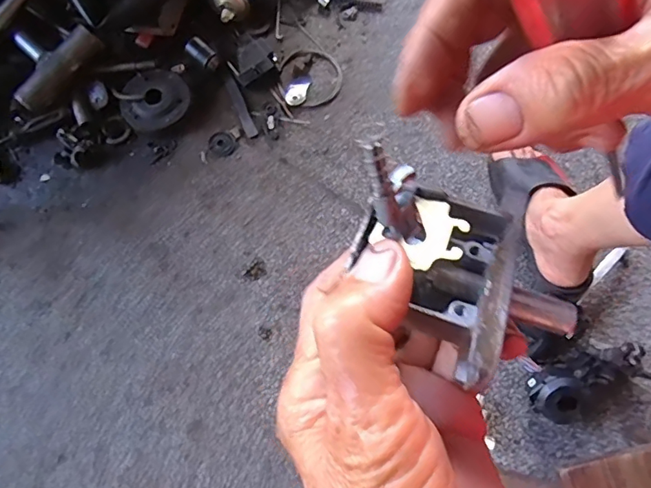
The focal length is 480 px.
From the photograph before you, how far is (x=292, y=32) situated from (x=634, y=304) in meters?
0.65

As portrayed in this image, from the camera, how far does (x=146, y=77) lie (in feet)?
2.43

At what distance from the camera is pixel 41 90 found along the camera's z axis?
70.9 centimetres

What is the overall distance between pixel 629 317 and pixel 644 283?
2.23 inches

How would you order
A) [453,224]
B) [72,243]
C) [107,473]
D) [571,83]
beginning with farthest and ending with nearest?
[72,243]
[107,473]
[453,224]
[571,83]

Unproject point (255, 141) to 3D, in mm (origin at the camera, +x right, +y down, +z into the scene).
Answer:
(-106, -156, 730)

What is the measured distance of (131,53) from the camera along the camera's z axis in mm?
785

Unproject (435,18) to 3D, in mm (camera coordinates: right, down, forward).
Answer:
(32, -66, 142)

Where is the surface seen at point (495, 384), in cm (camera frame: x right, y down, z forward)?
(21.8, 18.0, 61.9)

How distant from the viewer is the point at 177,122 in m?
0.73

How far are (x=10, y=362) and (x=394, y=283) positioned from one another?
69.6cm

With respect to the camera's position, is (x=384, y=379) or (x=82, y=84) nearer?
(x=384, y=379)

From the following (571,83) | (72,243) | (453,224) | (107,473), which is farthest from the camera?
(72,243)

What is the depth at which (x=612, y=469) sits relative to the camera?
0.42 metres

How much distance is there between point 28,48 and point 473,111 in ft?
2.69

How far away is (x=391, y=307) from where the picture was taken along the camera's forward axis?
0.427 ft

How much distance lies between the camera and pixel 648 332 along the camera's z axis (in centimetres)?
63.4

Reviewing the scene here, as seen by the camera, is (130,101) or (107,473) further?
(130,101)

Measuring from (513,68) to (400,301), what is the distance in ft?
0.23

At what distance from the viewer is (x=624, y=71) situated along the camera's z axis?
11.6 centimetres

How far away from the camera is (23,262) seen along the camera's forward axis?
0.69 meters

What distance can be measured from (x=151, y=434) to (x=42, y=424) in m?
0.15

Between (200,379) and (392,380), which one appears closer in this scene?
(392,380)
